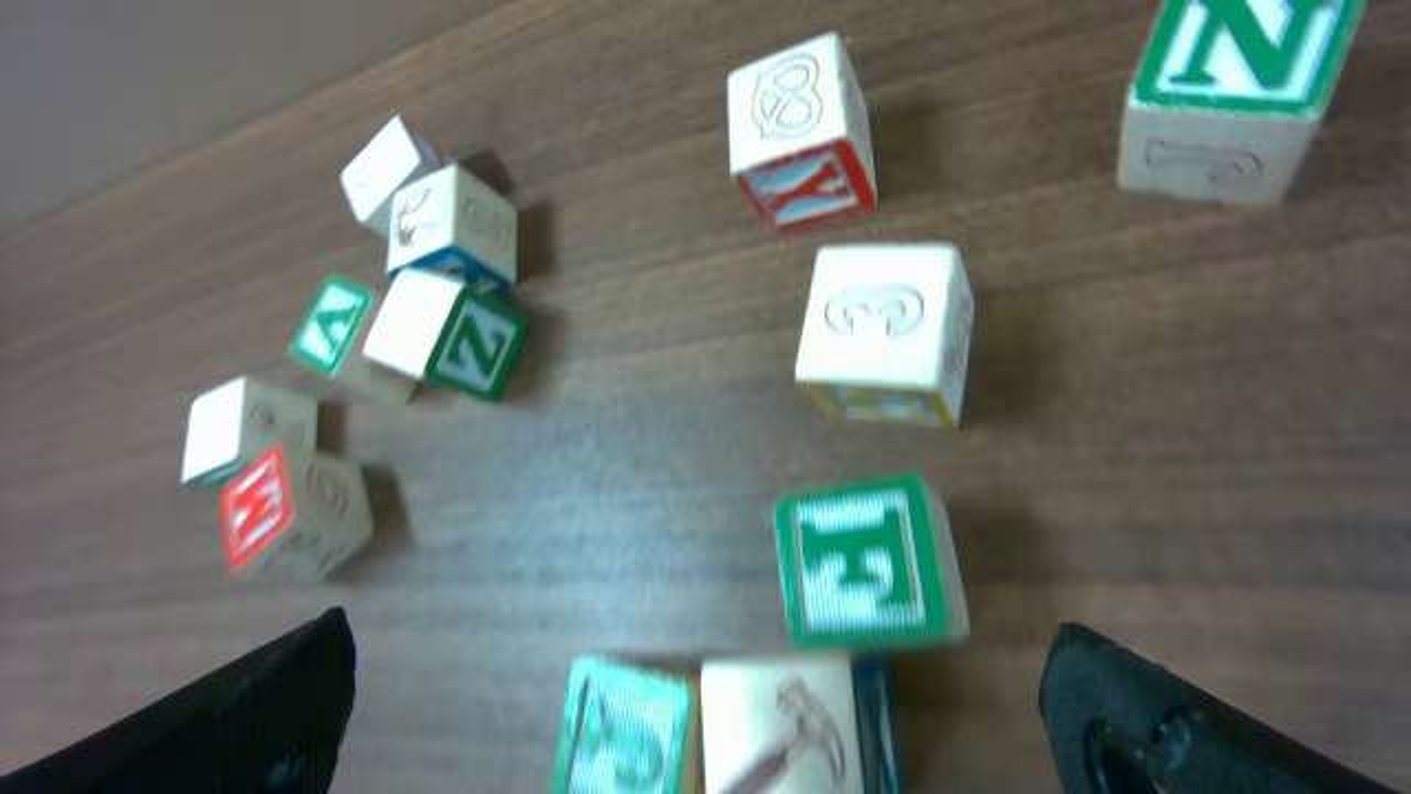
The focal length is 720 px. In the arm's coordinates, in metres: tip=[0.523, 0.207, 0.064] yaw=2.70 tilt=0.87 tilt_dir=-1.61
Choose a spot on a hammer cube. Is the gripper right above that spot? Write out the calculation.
Hammer cube: pixel (777, 724)
Spot straight below the gripper: (798, 658)
Offset right in the picture ~ -0.004 m
Offset up in the picture ~ -0.012 m
Picture right, in the arm's axes = (cos(yaw), sin(yaw)) = (cos(2.70), sin(2.70)) = (-0.904, 0.427)
Picture up, in the arm's axes = (-sin(yaw), cos(yaw)) = (-0.427, -0.904)
Move = offset right * picture right + offset up * picture up = -0.004 * (-0.904, 0.427) + (-0.012) * (-0.427, -0.904) = (0.009, 0.009) m
Target = tip + move = (0.523, 0.207) + (0.009, 0.009) = (0.532, 0.216) m
Length of the move = sqrt(0.009**2 + 0.009**2) = 0.013 m
Lined up (within 0.02 m)? 0.013 < 0.02, so yes
